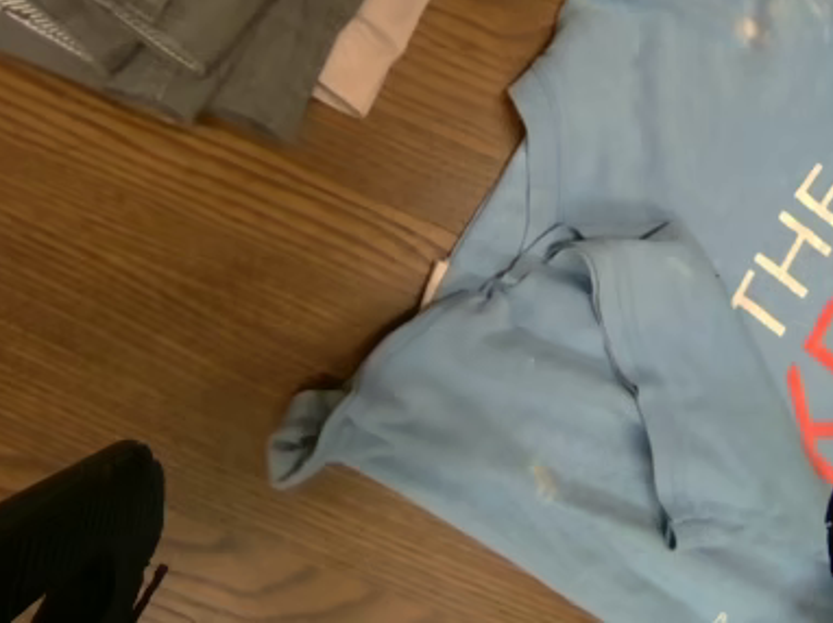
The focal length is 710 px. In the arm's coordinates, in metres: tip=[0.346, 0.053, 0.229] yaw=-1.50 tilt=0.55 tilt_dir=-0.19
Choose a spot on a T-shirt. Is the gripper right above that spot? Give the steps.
T-shirt: at (807, 223)
Going straight down, the gripper lands at: (421, 344)
Error right in the picture: about 0.193 m
Error up in the picture: about 0.060 m
Picture right, in the arm's axes = (cos(yaw), sin(yaw)) = (cos(-1.50), sin(-1.50)) = (0.071, -0.997)
Picture up, in the arm's axes = (-sin(yaw), cos(yaw)) = (0.997, 0.071)
Move = error right * picture right + error up * picture up = 0.193 * (0.071, -0.997) + 0.060 * (0.997, 0.071) = (0.074, -0.188) m
Goal = tip + move = (0.346, 0.053) + (0.074, -0.188) = (0.420, -0.135) m
Length of the move = sqrt(0.074^2 + (-0.188)^2) = 0.202 m
Lined up (within 0.02 m)? 0.202 >= 0.02, so no
